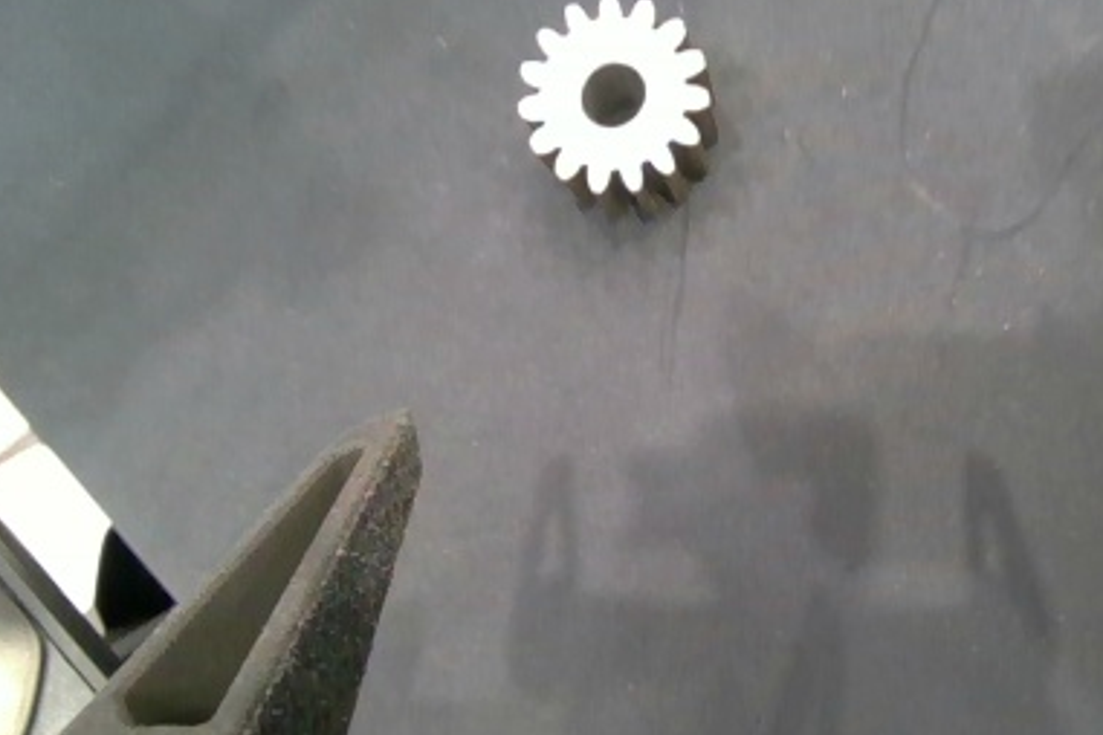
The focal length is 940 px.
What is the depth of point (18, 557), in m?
0.327
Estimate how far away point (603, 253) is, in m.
0.228
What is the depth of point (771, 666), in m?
0.229
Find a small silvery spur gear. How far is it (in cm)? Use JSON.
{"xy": [620, 102], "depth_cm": 21.1}
